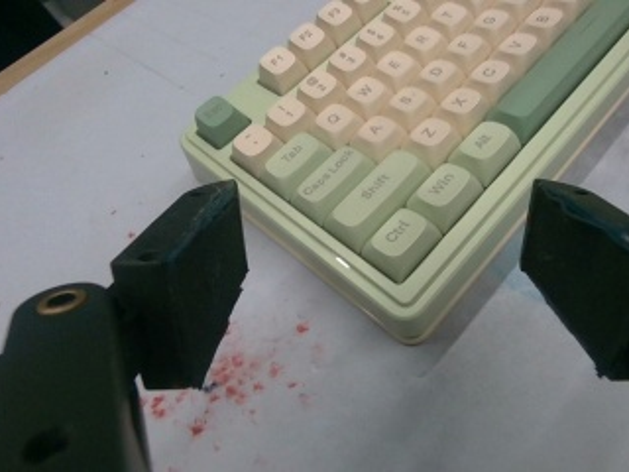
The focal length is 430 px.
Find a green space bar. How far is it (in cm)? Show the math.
Position in the image: (543, 89)
Edge pixels: (555, 45), (585, 74)
Apparent span = sqrt((585 - 555)^2 + (74 - 45)^2) = 42 px
Physical span: about 1.6 cm
Distance = focal length * physical span / apparent span = 430 * 1.6 / 42 = 16.4 cm
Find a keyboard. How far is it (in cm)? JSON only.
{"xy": [421, 103], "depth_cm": 16.8}
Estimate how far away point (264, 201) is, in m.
0.17
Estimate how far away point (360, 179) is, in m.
0.16
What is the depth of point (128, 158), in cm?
24.5
